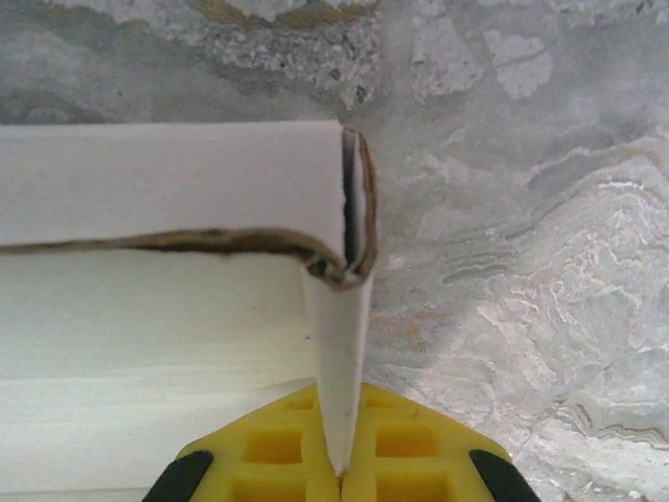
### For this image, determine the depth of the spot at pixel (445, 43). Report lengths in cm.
8.4 centimeters

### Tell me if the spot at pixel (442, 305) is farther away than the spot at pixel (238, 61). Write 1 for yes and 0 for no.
1

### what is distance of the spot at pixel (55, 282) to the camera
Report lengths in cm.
10.4 centimeters

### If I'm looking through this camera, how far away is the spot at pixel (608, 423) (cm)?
13.6 centimeters

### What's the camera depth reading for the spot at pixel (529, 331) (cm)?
11.7 centimeters

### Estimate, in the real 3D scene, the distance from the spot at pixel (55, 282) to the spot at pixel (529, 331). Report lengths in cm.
13.0 centimeters

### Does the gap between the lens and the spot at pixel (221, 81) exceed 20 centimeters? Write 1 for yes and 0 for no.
0

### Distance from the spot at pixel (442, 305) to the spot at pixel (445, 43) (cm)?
6.5 centimeters

